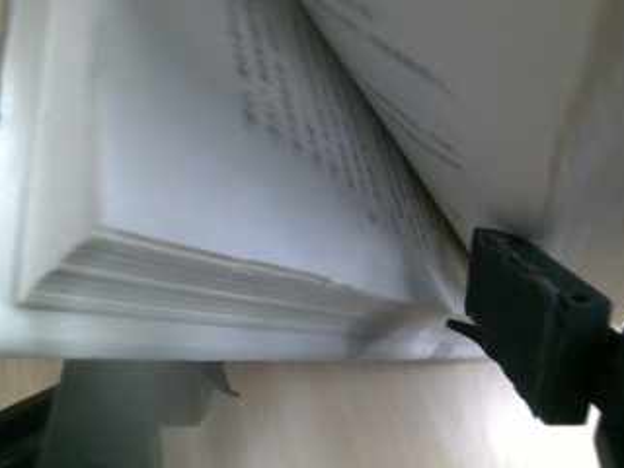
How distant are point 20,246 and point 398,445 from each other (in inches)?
5.59

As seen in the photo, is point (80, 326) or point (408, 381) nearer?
point (80, 326)

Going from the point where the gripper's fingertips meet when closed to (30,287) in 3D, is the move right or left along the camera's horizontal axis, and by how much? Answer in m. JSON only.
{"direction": "left", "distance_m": 0.039}

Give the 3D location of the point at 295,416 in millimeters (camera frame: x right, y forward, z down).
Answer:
(-5, 134, 58)

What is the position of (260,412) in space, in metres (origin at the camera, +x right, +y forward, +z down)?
(-0.016, 0.129, 0.054)

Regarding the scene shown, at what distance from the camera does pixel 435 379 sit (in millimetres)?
171

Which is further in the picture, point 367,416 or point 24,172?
point 367,416

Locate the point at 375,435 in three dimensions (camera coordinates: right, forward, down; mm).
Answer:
(22, 146, 70)

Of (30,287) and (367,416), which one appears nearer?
(30,287)

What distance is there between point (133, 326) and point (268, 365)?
88 mm

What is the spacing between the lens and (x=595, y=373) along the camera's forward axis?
6.8cm

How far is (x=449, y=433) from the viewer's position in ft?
0.535

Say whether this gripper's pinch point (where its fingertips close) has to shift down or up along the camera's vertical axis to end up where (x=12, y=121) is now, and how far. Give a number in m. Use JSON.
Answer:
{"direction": "up", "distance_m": 0.020}

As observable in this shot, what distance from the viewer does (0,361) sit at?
0.102m

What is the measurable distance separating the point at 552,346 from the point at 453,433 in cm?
11.6

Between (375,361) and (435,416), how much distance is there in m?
0.033

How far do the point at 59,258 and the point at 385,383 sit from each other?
13.8cm

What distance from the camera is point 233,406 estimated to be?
0.411 ft

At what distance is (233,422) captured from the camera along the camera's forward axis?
0.124 metres

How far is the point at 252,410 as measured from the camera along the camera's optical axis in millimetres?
128

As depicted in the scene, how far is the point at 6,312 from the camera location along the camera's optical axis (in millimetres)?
43

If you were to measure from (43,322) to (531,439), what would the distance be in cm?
20.5

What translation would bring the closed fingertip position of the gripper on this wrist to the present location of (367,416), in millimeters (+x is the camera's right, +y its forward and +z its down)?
(9, 35, 57)

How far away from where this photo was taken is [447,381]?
17.4 centimetres

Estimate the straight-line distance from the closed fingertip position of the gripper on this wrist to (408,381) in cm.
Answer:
7.7
